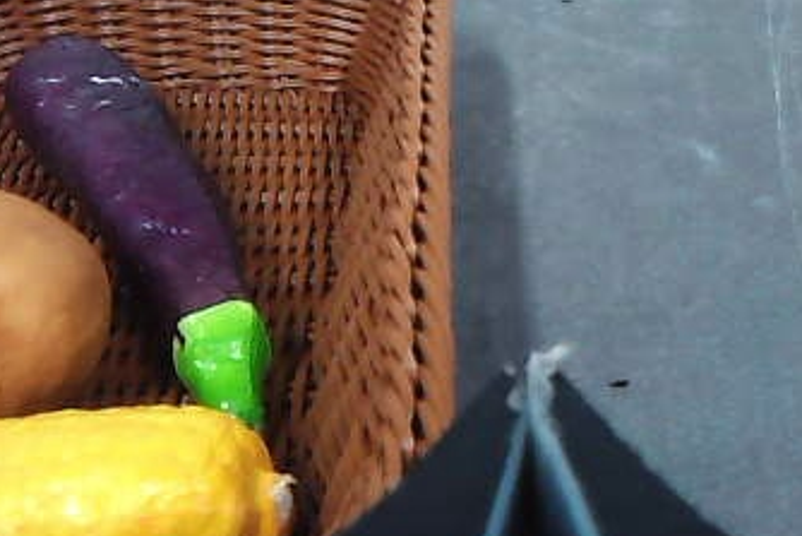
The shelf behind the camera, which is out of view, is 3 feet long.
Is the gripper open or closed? The gripper looks closed, with its two fingertips meeting at the front.
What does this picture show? It shows a brown woven basket on a grey surface with a shiny purple eggplant, a bumpy yellow item and a rounded orange-brown item inside, and the dark tips of a gripper at the bottom edge.
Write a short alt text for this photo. A gripper beside a brown woven basket holding a purple eggplant, a yellow item and a rounded orange-brown item.
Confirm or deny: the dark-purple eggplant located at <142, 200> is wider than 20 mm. Yes
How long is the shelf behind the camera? The shelf behind the camera is 3 feet long.
